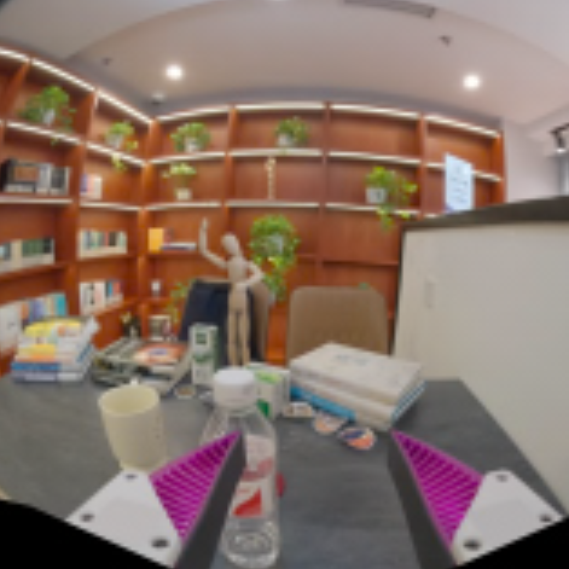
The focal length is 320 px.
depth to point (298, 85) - 224.7 centimeters
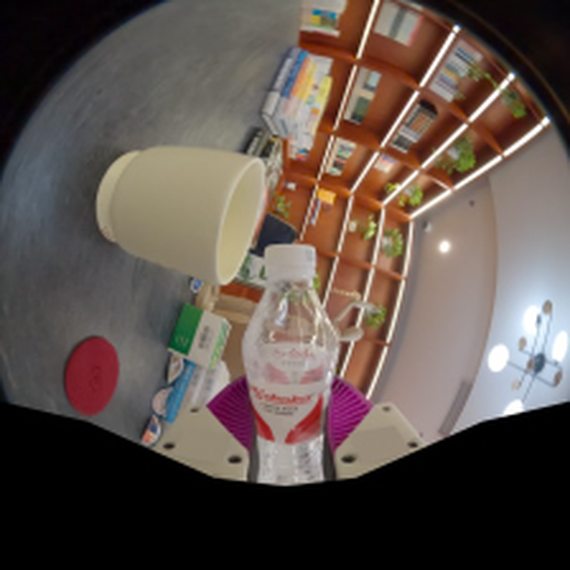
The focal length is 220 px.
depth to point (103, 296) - 14.4 centimeters
